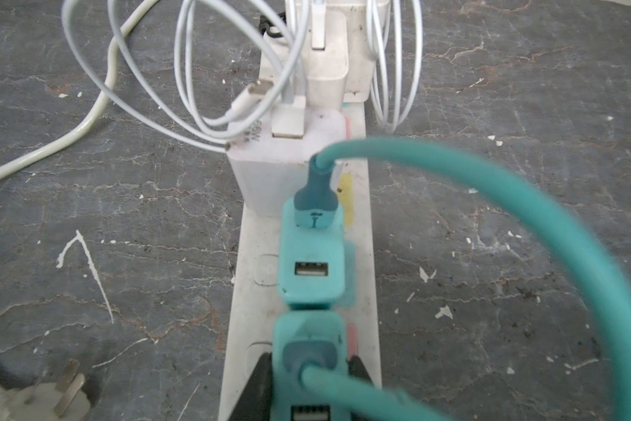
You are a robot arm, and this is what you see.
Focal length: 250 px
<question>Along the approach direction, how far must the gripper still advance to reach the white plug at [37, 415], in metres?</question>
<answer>Approx. 0.013 metres.</answer>
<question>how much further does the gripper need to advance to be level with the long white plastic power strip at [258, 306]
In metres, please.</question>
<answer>0.038 metres more.</answer>
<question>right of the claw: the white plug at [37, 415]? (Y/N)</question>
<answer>N</answer>
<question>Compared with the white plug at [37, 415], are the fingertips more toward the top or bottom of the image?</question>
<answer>The fingertips are nearer the top of the image than the white plug at [37, 415].</answer>
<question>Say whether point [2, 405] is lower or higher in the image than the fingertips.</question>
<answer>Point [2, 405] is lower in the image.</answer>
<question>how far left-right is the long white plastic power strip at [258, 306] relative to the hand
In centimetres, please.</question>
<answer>Best guess: 2.8 centimetres to the left.</answer>
